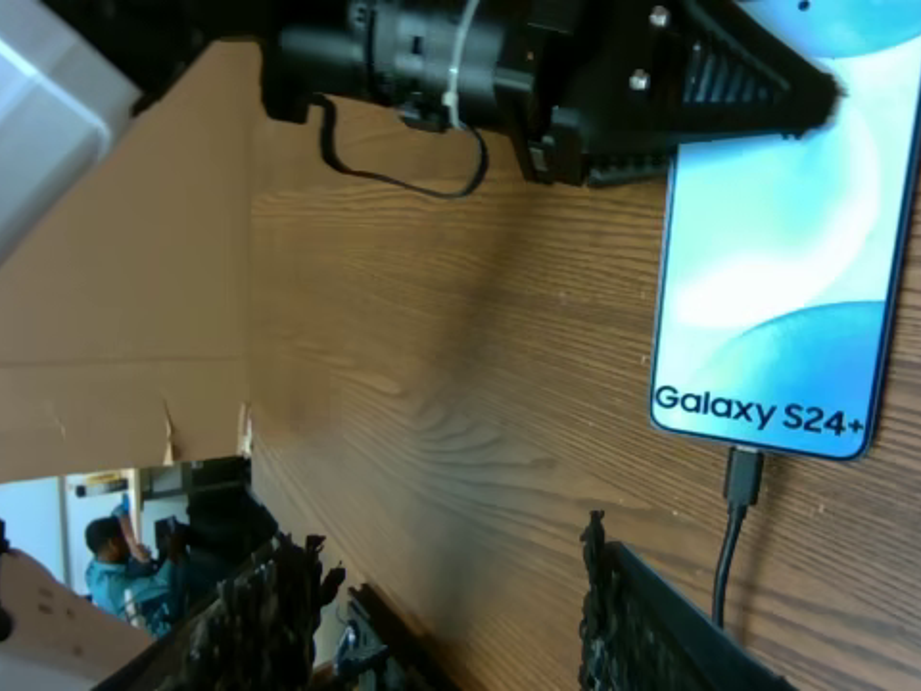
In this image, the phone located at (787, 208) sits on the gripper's right.
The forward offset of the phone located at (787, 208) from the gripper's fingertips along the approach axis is 15.3 centimetres.
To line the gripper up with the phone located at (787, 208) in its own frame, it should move 11.7 centimetres right and 2.2 centimetres up.
